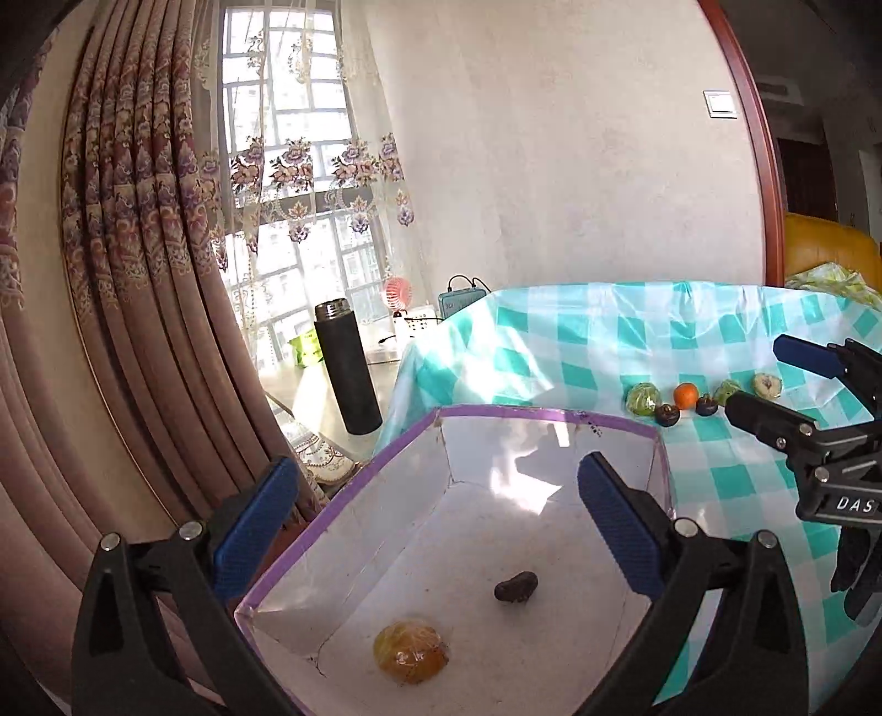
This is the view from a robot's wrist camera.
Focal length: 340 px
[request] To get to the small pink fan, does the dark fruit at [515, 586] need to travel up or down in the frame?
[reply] up
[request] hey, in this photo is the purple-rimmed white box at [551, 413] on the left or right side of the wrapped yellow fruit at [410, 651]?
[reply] right
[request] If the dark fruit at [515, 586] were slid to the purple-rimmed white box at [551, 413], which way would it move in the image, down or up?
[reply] up
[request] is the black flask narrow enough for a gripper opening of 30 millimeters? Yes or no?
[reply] no
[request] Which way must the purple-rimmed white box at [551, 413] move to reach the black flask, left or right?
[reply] left
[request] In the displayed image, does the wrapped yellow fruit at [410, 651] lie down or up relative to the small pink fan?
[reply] down
